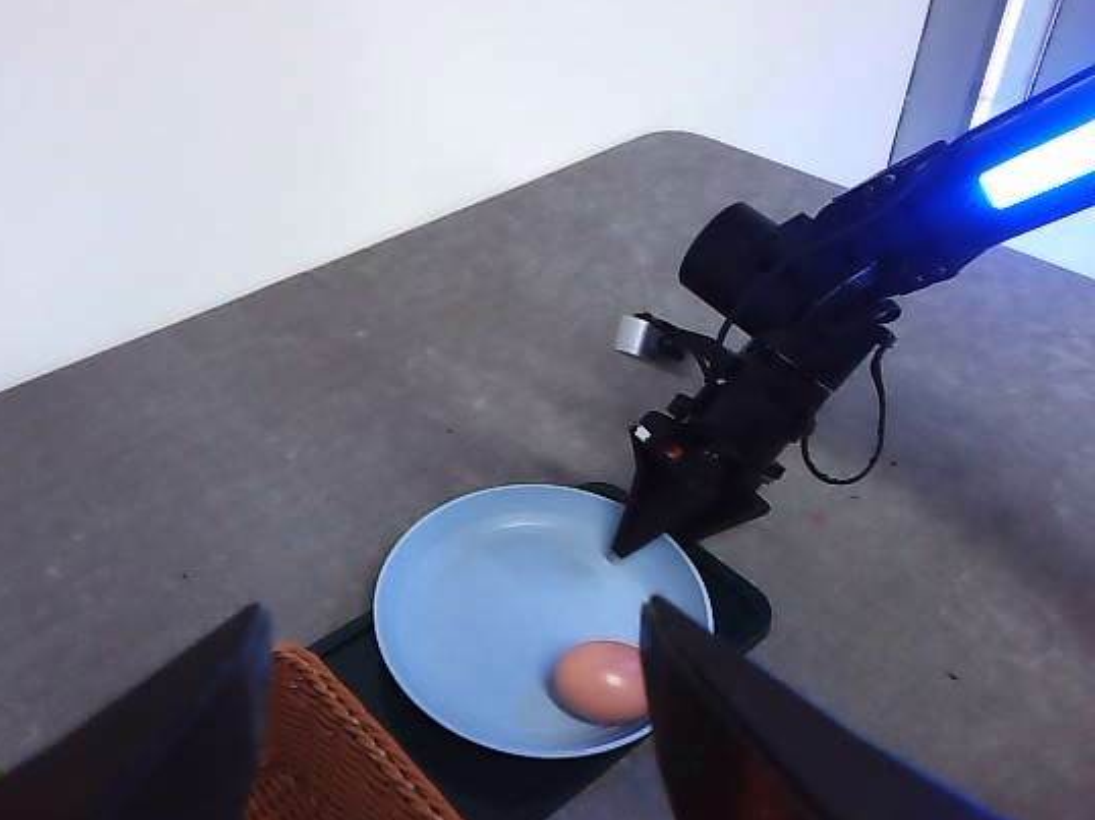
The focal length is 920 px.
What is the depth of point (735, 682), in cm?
9.9
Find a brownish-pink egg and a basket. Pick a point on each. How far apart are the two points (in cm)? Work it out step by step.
Brownish-pink egg: at (599, 688), depth ~ 51.6 cm
Basket: at (347, 808), depth ~ 46.4 cm
Difference across the image ~ 14.0 cm
Depth difference = 51.6 - 46.4 = 5.2 cm
Total distance = sqrt(difference across the image**2 + depth difference**2) = sqrt(14.0**2 + 5.2**2) = 14.9 cm
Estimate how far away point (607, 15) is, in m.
1.063
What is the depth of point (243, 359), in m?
0.826
